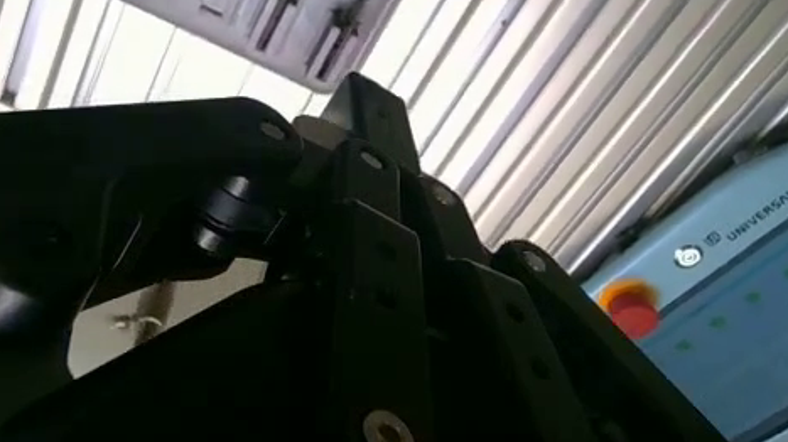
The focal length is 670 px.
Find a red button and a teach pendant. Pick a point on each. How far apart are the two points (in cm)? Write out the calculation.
Red button: at (628, 311), depth ≈ 41.2 cm
Teach pendant: at (748, 291), depth ≈ 42.6 cm
Difference across the image ≈ 8.4 cm
Depth difference = 42.6 - 41.2 = 1.4 cm
Straight-line distance = √(difference across the image² + depth difference²) = √(8.4² + 1.4²) = 8.5 cm
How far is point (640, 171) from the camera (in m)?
0.419
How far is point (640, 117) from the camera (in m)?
0.402
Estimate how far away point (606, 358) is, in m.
0.099
